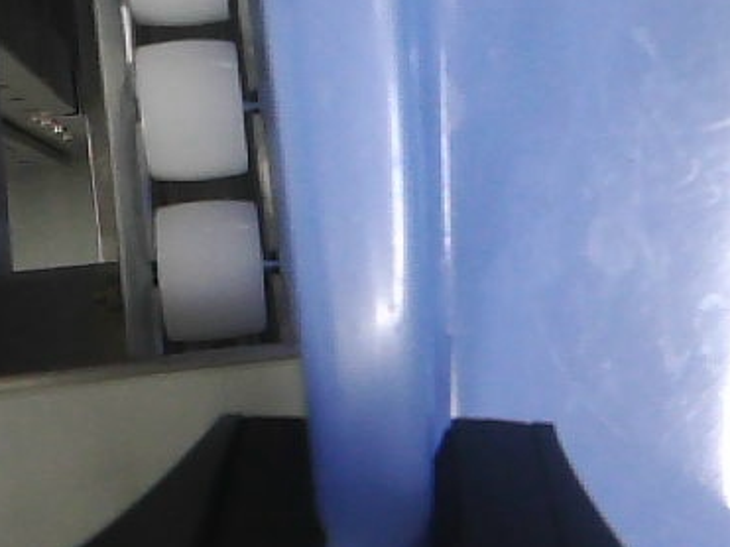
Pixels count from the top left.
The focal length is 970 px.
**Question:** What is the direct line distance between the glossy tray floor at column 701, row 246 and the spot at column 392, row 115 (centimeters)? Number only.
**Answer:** 10.6

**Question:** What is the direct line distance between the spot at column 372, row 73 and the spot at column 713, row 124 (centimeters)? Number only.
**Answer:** 10.6

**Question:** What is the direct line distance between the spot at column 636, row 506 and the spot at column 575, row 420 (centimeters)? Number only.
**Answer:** 2.3

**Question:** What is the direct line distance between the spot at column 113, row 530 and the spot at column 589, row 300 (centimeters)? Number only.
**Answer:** 11.5

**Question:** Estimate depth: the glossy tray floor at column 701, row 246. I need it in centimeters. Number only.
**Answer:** 17.9

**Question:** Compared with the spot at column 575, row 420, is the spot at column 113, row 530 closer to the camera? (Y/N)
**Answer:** Y

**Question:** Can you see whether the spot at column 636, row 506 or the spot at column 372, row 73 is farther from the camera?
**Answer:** spot at column 636, row 506

